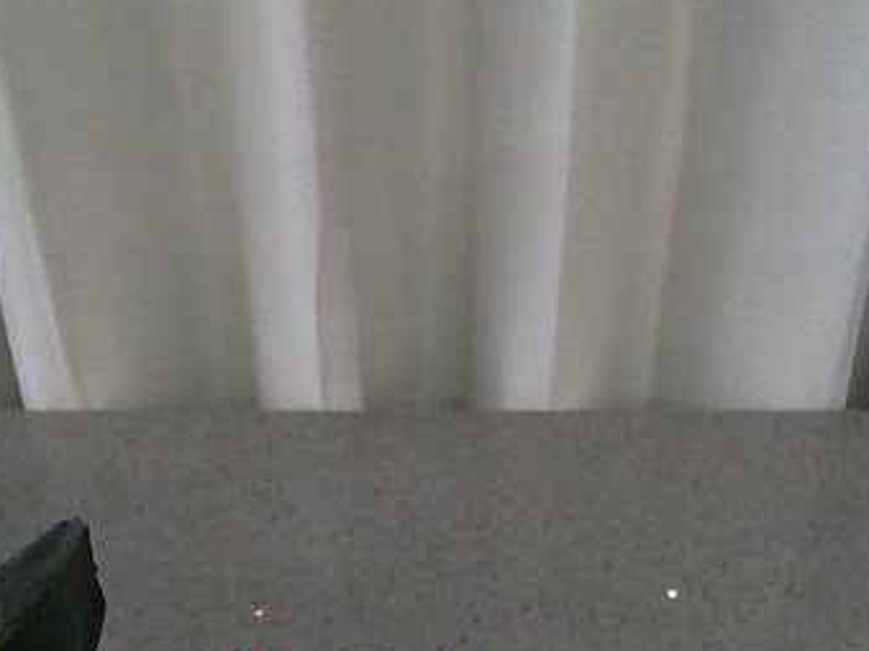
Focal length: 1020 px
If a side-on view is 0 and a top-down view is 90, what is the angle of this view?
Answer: 28 deg.
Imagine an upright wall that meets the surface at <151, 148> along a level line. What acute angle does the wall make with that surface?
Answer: 4 deg.
